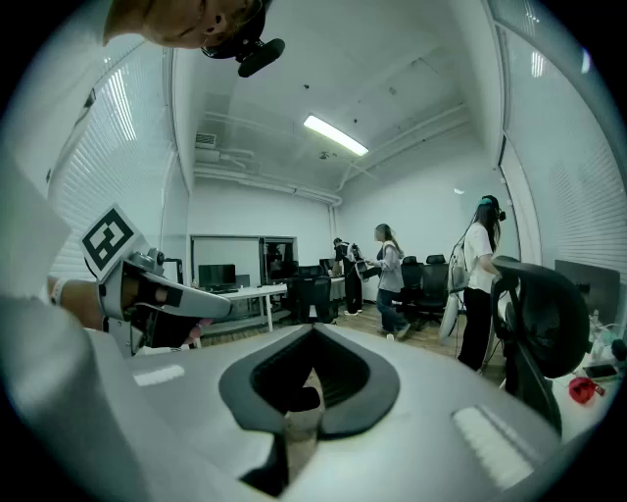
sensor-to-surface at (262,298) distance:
2.91 m
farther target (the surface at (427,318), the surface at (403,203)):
The surface at (403,203)
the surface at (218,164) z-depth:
2.39 m
